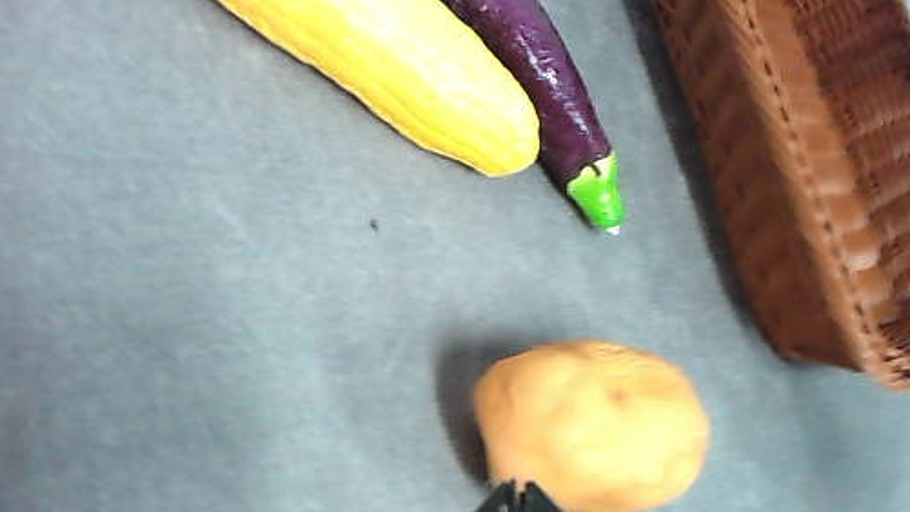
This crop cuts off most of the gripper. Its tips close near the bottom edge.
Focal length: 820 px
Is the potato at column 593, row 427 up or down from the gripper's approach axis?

down

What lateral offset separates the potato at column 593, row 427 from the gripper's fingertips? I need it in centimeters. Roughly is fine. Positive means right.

2

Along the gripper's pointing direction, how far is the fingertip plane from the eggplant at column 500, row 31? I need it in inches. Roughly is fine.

9

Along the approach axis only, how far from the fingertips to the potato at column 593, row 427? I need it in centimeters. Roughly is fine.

11

